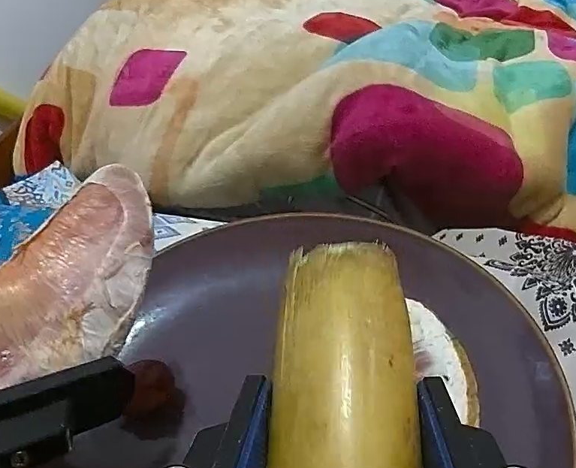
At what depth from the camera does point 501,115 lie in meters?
0.356

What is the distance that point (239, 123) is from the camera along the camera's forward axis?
0.424 m

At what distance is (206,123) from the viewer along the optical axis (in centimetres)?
43.3

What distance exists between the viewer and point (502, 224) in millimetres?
339

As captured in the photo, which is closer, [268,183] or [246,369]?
[246,369]

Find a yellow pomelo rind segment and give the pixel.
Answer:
[345, 457]

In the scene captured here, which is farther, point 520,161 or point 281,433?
point 520,161

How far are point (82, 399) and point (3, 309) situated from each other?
0.100 ft

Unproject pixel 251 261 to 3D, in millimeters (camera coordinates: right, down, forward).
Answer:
(-16, 12, 203)

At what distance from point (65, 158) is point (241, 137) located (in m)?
0.327

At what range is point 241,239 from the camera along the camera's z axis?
0.207 m

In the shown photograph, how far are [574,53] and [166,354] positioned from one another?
50.6 cm

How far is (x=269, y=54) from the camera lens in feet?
1.492

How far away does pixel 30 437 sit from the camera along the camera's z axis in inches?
3.17

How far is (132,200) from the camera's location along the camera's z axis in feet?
0.429

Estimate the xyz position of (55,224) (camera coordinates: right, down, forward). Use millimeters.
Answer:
(-66, -4, 119)

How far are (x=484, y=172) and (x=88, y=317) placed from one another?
291 millimetres

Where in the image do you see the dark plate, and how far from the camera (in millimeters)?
(517, 322), 147 millimeters

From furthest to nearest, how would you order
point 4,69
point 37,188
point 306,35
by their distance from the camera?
point 4,69, point 306,35, point 37,188
